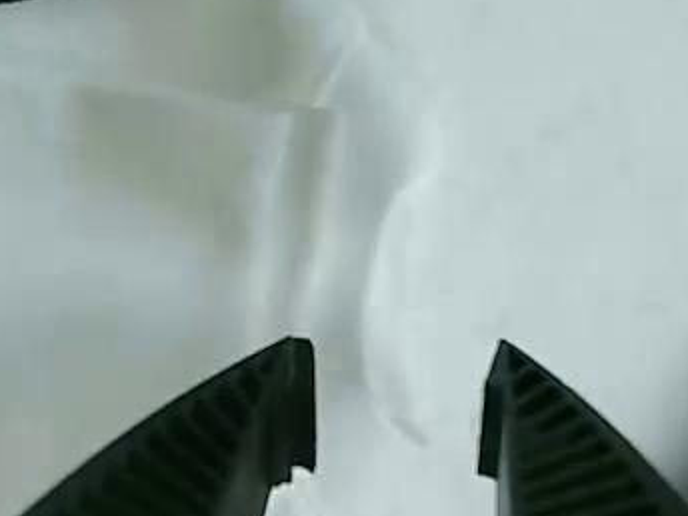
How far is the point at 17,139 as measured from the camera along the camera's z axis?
161 millimetres

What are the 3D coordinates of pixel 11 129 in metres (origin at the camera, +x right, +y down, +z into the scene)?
(-0.059, -0.023, 0.160)

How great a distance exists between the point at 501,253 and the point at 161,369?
0.070m

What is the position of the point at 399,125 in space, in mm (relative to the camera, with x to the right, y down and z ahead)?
(11, -25, 172)

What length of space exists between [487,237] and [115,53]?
0.078 meters

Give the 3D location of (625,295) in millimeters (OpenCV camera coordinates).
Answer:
(58, 8, 185)

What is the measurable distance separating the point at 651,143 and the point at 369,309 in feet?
0.217

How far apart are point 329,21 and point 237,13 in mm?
17

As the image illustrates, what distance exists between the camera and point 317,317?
175 millimetres

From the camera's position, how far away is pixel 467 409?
0.183 m

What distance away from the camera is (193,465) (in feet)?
0.344

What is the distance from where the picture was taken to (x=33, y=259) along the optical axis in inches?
6.47

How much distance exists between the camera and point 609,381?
0.614 ft

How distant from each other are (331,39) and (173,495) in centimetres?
9.6

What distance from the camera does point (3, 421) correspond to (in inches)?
6.62

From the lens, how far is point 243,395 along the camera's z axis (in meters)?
0.120

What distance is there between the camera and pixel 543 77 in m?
0.175

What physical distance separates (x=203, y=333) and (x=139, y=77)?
0.049 m
